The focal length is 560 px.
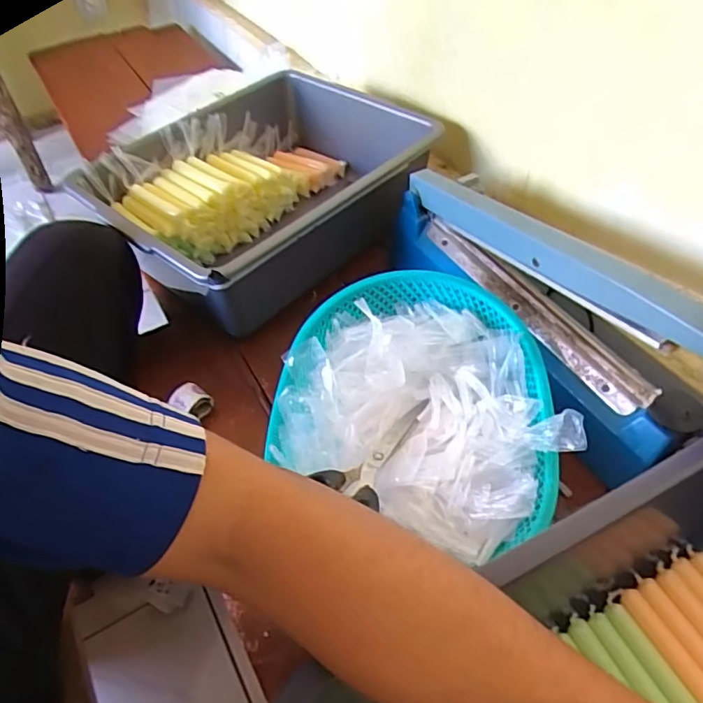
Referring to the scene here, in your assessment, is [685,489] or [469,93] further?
[469,93]

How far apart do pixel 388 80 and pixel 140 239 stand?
1.911 ft

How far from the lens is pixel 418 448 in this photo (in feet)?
1.590

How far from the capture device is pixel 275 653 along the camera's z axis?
44.8cm

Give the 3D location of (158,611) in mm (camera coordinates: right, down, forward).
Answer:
(-261, 350, 754)

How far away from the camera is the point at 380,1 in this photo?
2.496 ft

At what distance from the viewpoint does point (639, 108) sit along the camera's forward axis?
1.035m

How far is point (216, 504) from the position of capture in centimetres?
26.8

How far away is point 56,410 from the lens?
25.1 centimetres

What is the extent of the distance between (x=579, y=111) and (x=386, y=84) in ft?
1.197

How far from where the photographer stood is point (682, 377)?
21.12 inches

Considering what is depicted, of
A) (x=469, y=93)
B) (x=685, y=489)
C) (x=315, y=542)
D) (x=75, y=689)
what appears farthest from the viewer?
(x=469, y=93)

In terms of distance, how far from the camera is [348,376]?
1.696 feet

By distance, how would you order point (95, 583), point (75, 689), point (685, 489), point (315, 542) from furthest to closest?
point (95, 583), point (75, 689), point (685, 489), point (315, 542)

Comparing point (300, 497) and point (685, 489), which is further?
point (685, 489)

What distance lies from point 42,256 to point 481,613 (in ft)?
1.761

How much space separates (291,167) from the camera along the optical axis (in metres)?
0.821

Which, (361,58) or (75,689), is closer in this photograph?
(75,689)

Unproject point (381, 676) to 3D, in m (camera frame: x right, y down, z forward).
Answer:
(0.015, 0.155, 0.267)

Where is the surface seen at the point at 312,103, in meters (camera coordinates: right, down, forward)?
(-0.058, -0.372, 0.840)

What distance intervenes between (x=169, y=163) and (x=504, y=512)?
62.4 centimetres

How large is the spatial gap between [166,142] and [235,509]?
0.650 meters

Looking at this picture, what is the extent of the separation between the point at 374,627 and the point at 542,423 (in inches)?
9.76
